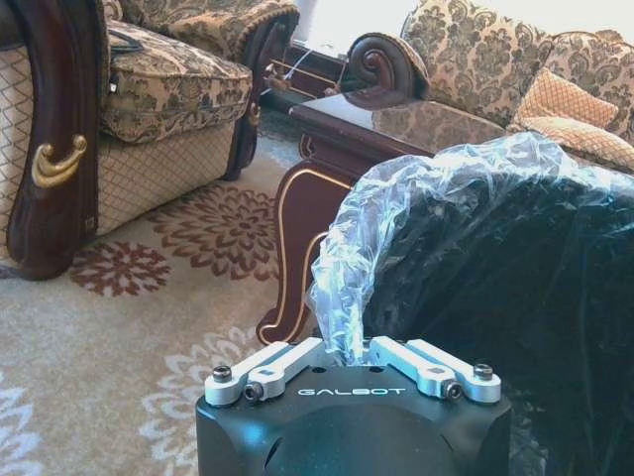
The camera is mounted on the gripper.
Could you figure out which of the surface at (75, 185) and the surface at (284, 137) is farther away? Reply in plain English.
Answer:
The farther one is the surface at (284, 137).
the surface at (460, 27) further than 5000 mm from cam
Answer:
No.
Compute the depth of the surface at (224, 393) in camera coordinates. Roughly is fine. Reply in plain English.
Answer:
The surface at (224, 393) sits about 136 mm away.
I need to know if the surface at (155, 65) is closer than 400 mm to the camera.
Answer:
No.
What's the distance from my viewpoint to the surface at (169, 402)? Roughly is fine. Reply in plain English.
Answer:
Roughly 680 mm from the viewpoint.
